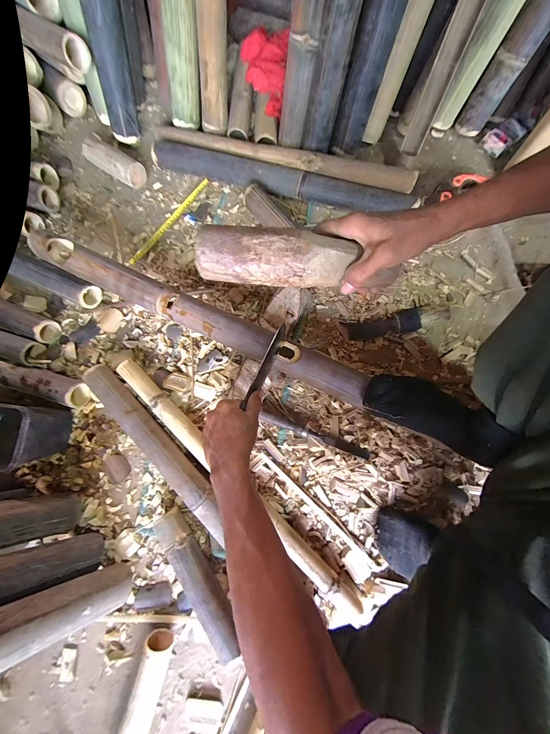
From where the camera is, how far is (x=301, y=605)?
24.5cm

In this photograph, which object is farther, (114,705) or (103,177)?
(103,177)

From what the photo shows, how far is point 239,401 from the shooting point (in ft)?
1.401

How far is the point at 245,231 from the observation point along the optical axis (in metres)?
0.296

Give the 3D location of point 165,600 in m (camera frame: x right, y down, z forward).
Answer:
(-0.214, 0.458, 0.497)

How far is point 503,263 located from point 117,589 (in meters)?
1.037

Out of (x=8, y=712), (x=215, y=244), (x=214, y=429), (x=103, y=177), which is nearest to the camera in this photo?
(x=215, y=244)

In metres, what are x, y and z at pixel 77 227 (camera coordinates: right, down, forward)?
(-0.499, -0.352, 0.639)

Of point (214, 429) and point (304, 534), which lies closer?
point (214, 429)

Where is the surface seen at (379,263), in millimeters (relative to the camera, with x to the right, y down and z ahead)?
(118, -117, 287)

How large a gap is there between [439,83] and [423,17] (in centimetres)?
10.9

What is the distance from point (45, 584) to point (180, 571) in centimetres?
20.7

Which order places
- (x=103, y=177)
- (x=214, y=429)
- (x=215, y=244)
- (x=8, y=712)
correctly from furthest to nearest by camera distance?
(x=103, y=177), (x=8, y=712), (x=214, y=429), (x=215, y=244)

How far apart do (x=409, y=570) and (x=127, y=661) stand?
0.560 meters

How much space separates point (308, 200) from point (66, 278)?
58.9cm

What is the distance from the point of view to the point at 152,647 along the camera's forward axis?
45.1 cm

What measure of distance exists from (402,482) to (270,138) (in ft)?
2.755

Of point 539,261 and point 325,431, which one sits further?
point 539,261

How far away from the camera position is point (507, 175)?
0.253 m

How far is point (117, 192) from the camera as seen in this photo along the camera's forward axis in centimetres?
65.9

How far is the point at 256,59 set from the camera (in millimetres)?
603

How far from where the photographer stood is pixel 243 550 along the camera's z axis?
27.0 cm

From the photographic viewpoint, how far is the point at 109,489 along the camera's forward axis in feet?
1.764
